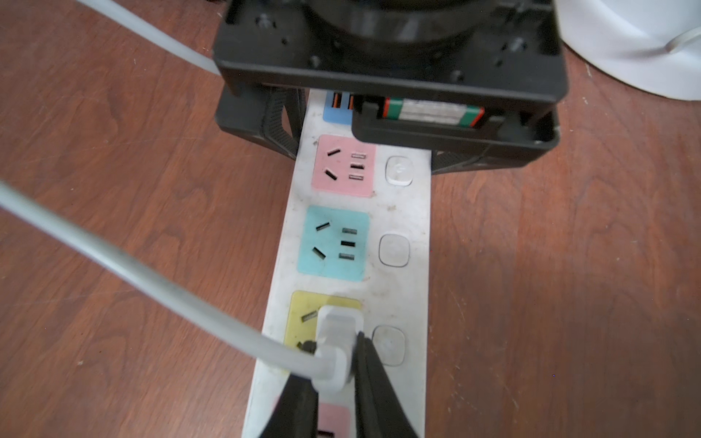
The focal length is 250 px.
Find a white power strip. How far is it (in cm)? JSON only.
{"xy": [390, 291], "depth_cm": 11.4}
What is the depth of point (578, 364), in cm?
14.1
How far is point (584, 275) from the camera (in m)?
0.155
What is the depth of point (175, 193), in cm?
16.3
